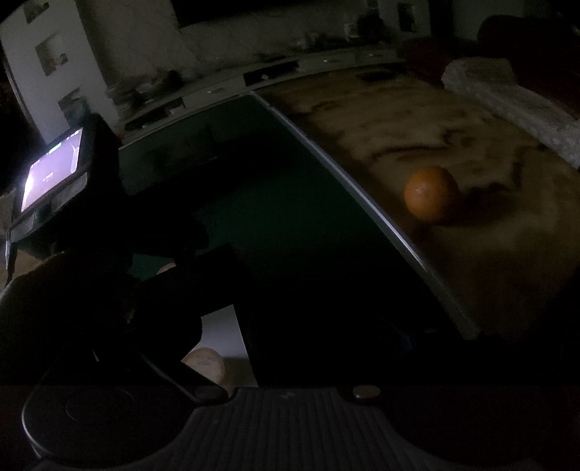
Q1. depth check: the spot at [175, 65] vs the spot at [334, 157], which is farther
Use a full sentence.
A1. Ranking the spot at [175, 65] and the spot at [334, 157] by depth, the farther comes out as the spot at [175, 65].

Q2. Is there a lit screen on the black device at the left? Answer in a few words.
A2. Yes, there is.

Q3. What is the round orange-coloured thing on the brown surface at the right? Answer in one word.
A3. Fruit

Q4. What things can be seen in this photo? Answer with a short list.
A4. Round orange fruit, black device with a screen, dark green surface, brown surface, gripper

